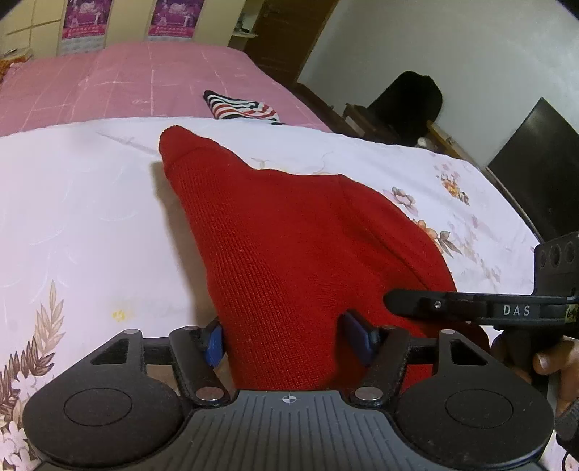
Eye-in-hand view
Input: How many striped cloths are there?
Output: There is one striped cloth.
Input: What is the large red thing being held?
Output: A piece of red fabric.
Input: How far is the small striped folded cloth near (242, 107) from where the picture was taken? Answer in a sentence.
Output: Looking through the camera, the small striped folded cloth near (242, 107) is about 82.8 cm away.
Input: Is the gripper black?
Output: Yes, the gripper is black.
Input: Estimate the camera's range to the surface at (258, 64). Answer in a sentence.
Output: The surface at (258, 64) is at a depth of 247.2 cm.
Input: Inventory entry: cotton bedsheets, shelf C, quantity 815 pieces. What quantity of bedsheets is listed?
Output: The listed quantity is 815 pieces.
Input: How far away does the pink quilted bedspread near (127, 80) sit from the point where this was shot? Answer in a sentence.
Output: The distance from the camera to the pink quilted bedspread near (127, 80) is 72.2 cm.
